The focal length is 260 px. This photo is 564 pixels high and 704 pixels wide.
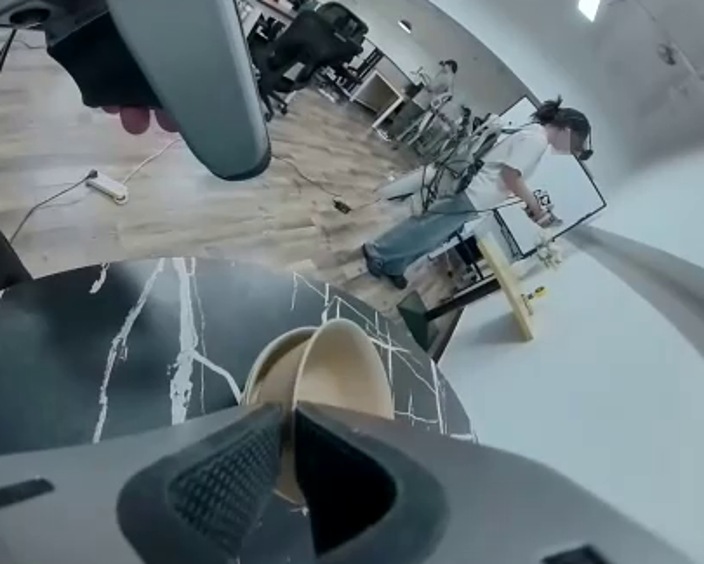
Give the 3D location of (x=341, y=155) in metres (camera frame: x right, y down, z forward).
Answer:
(-0.066, -1.202, 2.373)

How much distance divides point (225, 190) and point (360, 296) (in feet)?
3.175

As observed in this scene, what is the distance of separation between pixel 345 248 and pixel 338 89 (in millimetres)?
2975

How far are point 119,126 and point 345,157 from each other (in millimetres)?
1950

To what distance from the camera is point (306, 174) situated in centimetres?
177.1

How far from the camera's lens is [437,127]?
12.775 ft

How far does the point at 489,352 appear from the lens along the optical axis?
58.54 inches

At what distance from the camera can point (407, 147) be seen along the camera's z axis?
4.165 m

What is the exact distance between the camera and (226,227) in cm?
107.1

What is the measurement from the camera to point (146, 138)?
89.9 cm

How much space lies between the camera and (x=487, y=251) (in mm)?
1375

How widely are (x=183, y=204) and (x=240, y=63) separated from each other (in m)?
1.151

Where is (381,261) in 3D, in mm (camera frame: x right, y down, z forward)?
(196, -131, 1750)

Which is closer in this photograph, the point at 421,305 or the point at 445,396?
the point at 445,396

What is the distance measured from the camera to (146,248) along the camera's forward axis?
756 mm

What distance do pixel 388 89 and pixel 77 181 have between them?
14.691ft

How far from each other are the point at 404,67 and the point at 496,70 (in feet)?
4.655

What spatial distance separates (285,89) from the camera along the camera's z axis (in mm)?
1532

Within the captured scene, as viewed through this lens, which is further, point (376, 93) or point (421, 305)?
point (376, 93)

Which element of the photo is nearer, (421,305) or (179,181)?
(179,181)

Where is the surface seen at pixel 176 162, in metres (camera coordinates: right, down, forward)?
(-0.805, -0.573, 0.985)

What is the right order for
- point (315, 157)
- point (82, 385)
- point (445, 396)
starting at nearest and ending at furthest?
1. point (82, 385)
2. point (445, 396)
3. point (315, 157)

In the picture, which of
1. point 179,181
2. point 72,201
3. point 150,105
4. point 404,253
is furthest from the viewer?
point 404,253
